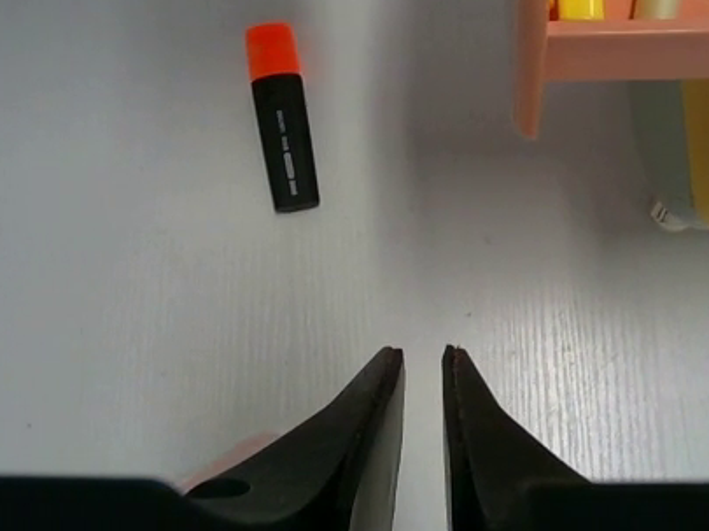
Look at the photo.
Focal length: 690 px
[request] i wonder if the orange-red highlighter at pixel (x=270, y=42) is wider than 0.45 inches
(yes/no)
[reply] Yes.
